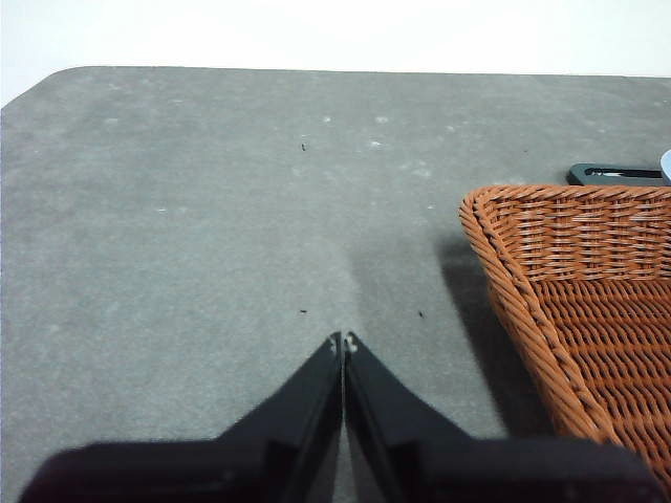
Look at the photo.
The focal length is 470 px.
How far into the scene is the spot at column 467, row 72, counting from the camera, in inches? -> Around 29.3 inches
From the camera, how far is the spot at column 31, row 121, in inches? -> Around 20.3 inches
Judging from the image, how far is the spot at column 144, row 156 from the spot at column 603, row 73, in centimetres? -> Around 70.9 centimetres
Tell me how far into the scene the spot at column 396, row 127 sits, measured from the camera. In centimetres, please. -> Around 55.0 centimetres
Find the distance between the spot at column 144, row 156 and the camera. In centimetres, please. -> Around 45.8 centimetres
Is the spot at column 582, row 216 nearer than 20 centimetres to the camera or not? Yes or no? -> No
